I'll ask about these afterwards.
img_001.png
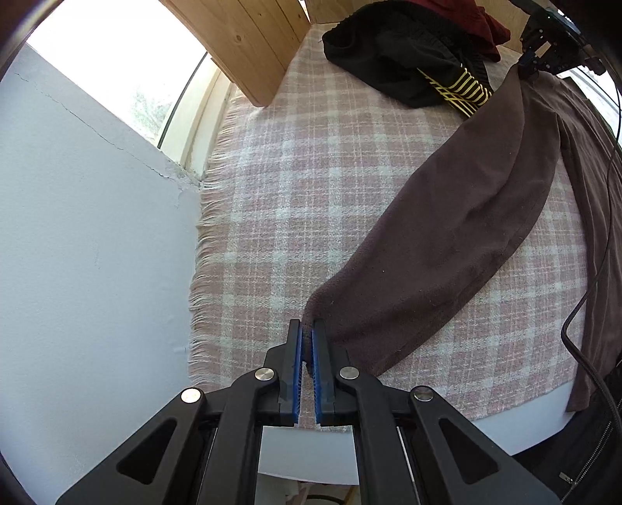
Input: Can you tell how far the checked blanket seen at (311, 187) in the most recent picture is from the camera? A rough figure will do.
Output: about 19 cm
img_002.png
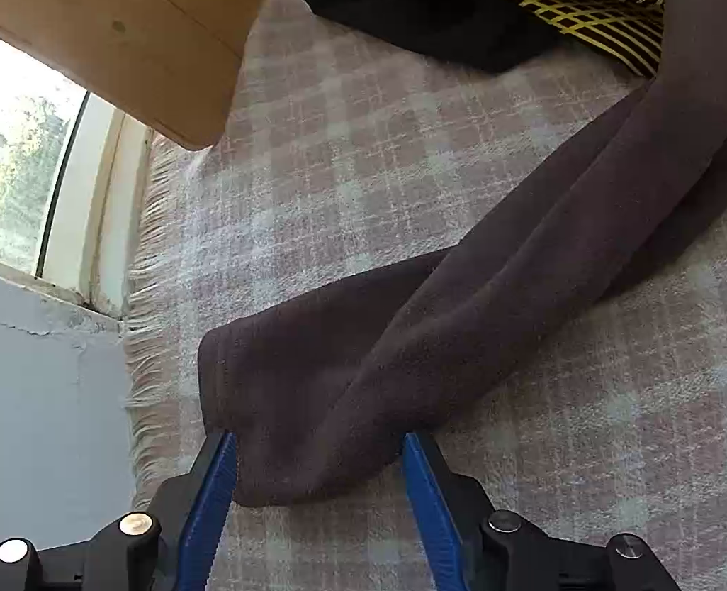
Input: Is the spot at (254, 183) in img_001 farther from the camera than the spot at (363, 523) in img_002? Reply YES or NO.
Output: YES
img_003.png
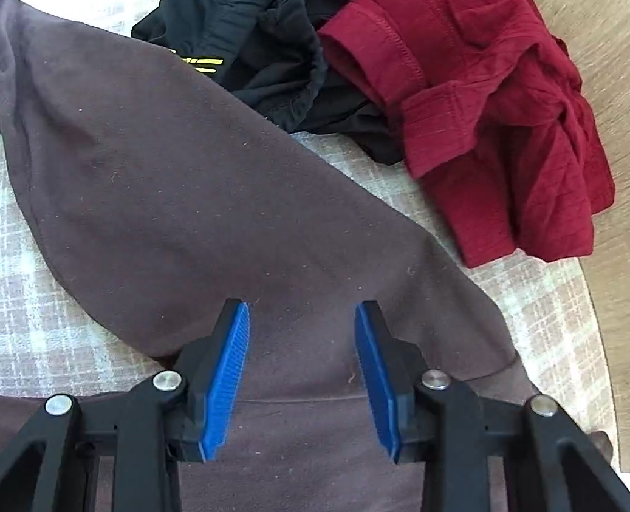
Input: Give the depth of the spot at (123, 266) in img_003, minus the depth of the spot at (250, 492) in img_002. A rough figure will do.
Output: 3 cm
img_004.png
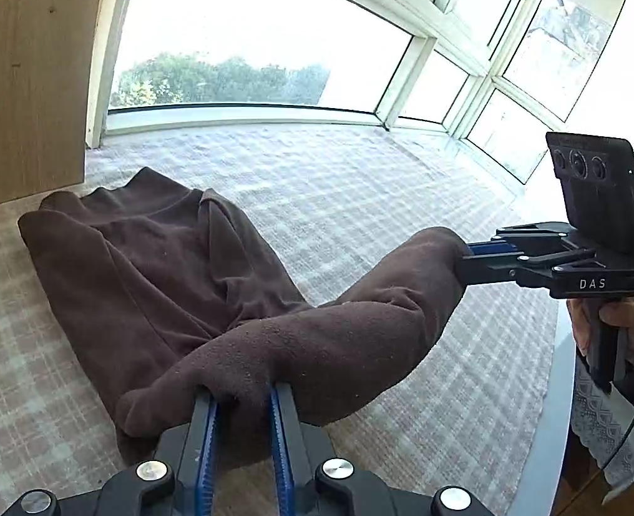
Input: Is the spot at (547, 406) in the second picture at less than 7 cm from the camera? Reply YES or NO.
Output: NO
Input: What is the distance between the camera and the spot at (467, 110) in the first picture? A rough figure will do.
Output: about 16 cm
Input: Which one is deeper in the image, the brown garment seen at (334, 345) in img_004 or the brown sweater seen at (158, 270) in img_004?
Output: the brown sweater
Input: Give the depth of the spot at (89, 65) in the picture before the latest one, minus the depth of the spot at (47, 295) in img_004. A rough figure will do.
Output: -6 cm
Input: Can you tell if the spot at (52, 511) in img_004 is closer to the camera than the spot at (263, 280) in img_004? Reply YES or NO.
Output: YES
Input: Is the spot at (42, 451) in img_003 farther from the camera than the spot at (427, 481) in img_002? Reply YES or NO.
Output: NO
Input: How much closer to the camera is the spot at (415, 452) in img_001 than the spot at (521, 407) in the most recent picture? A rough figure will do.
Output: 38 cm
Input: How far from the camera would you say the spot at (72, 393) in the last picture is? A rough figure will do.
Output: about 21 cm
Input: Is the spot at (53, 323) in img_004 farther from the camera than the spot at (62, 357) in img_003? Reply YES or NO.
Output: YES
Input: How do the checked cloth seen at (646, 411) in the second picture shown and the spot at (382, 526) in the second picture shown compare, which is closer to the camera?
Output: the checked cloth seen at (646, 411) in the second picture shown
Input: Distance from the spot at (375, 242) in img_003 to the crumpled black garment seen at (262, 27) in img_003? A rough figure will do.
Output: about 15 cm
